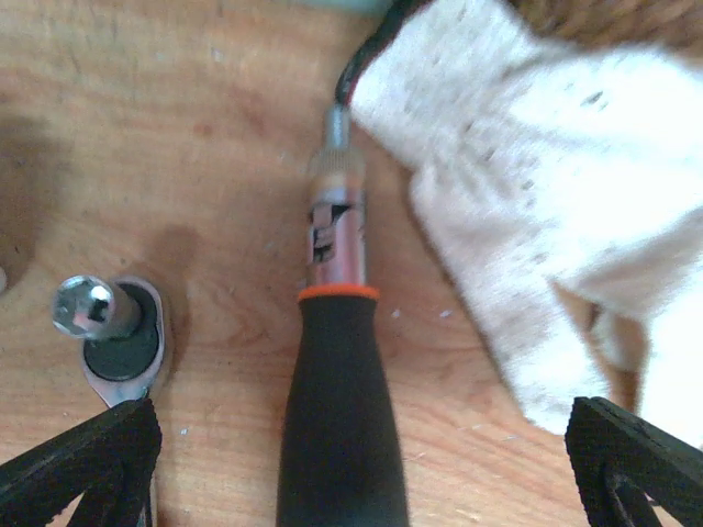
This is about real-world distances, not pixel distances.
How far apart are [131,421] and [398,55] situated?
5.72 inches

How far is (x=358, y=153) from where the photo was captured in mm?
165

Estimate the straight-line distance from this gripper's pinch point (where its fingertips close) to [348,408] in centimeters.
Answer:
2.5

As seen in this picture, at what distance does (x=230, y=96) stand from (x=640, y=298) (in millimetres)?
167

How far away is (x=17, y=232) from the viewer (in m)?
0.151

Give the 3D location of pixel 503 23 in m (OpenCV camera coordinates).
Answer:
(0.052, -0.087, 0.151)

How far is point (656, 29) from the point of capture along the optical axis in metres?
0.177

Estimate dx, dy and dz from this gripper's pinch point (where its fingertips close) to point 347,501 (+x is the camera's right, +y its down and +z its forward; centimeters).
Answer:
(-0.4, 2.7, 1.5)

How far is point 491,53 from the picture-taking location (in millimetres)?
155

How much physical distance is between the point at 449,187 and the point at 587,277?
60 mm

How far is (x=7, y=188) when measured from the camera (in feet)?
0.505

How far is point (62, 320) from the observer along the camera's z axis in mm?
111

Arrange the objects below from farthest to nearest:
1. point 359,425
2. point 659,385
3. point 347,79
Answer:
point 347,79
point 659,385
point 359,425

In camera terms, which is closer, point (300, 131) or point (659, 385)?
point (659, 385)

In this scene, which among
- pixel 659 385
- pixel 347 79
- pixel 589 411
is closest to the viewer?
pixel 589 411

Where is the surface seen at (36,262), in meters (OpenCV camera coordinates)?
(-0.113, -0.002, 0.149)

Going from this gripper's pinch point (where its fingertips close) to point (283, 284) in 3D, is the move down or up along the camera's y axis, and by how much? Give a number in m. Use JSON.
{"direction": "up", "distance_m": 0.028}

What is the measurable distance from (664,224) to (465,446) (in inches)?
4.16

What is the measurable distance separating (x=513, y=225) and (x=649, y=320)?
54 mm

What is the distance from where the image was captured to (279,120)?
0.560 feet

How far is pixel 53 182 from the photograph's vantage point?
0.512 ft

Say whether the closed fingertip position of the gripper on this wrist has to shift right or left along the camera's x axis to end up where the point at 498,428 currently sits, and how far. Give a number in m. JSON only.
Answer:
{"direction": "right", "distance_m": 0.049}

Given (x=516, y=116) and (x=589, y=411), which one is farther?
(x=516, y=116)

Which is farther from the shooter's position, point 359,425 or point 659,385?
point 659,385

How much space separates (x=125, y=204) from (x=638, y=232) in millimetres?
187

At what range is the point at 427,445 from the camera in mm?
148

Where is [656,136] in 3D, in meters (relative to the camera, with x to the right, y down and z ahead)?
(0.108, -0.048, 0.153)
